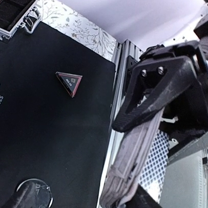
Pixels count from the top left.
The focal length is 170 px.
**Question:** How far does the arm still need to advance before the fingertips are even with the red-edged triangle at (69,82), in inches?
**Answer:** Approximately 12.4in

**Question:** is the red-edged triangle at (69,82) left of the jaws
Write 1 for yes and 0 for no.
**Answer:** 1

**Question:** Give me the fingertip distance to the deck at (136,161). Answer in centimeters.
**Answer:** Approximately 3.6cm

